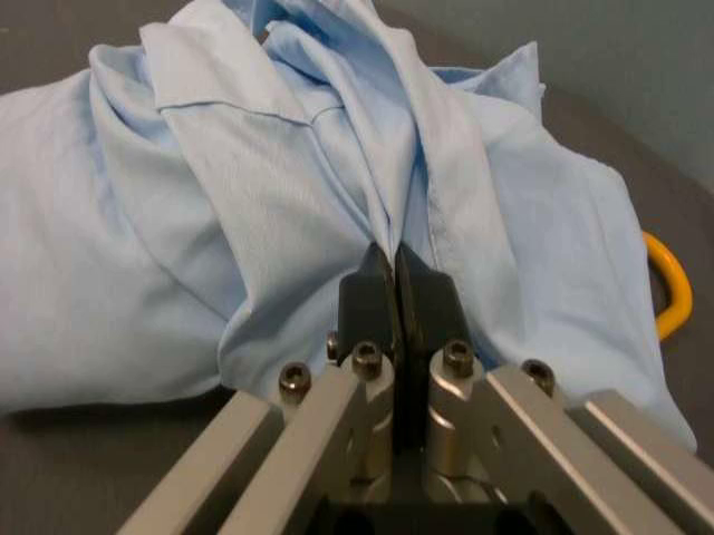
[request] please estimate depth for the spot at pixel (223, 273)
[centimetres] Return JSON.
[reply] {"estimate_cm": 15.9}
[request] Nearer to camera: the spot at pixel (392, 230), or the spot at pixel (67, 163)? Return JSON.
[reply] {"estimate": "spot at pixel (392, 230)"}
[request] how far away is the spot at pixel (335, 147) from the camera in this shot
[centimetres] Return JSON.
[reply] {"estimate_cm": 15.3}
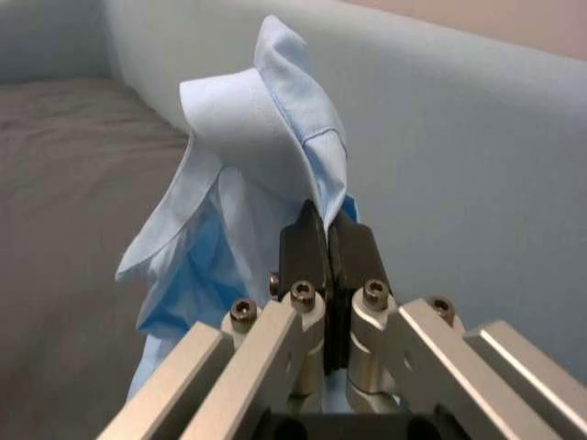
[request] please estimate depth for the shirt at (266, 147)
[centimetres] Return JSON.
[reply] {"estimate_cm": 13.4}
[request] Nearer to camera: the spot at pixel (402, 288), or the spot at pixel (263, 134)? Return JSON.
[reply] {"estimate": "spot at pixel (263, 134)"}
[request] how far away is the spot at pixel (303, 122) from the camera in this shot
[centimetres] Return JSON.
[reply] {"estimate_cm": 14.0}
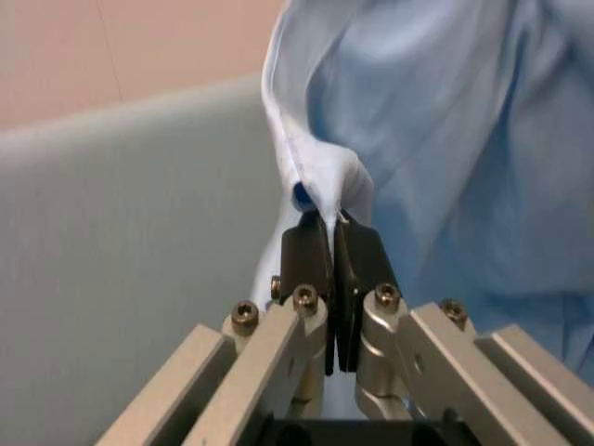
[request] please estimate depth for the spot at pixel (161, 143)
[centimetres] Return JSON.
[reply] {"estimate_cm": 49.2}
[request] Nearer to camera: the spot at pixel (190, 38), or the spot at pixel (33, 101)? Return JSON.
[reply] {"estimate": "spot at pixel (33, 101)"}
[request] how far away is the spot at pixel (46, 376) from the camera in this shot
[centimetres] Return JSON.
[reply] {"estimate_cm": 45.7}
